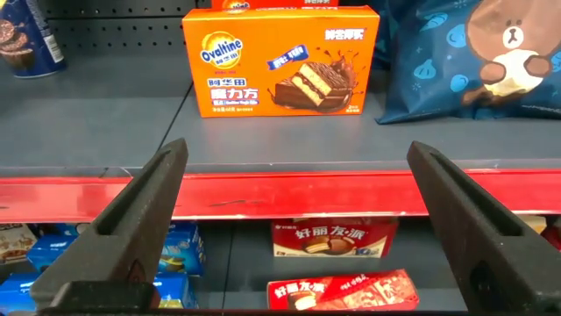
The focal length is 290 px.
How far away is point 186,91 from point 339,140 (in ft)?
0.68

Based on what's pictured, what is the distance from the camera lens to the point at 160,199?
94 millimetres

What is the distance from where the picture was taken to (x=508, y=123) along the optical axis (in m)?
0.29

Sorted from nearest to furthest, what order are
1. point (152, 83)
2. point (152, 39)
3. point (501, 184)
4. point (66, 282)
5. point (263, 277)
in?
point (66, 282)
point (501, 184)
point (152, 83)
point (152, 39)
point (263, 277)

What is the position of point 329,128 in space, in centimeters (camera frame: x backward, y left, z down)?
(-29.3, -5.2, -2.9)

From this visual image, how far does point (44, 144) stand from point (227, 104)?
18.0 centimetres

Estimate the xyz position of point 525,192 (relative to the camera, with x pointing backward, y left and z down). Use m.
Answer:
(-0.250, -0.217, 0.031)

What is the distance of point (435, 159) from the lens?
0.11m

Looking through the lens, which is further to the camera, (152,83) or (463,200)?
(152,83)

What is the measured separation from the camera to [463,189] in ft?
0.31

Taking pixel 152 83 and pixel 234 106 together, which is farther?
pixel 152 83

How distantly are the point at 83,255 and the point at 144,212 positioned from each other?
0.061 feet

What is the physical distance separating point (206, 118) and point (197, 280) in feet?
1.42

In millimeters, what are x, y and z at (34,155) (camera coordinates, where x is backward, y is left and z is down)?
(-263, 223, -1)

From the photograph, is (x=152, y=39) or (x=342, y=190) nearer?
(x=342, y=190)

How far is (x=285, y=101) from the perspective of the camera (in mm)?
302

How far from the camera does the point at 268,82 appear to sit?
29.0 centimetres

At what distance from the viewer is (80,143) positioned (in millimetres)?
278

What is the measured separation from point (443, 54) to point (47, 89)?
465 millimetres

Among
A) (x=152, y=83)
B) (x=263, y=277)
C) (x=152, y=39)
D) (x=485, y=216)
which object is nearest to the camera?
(x=485, y=216)

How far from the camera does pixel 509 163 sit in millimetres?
246

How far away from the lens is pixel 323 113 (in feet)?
1.02

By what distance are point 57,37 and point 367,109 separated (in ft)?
1.61
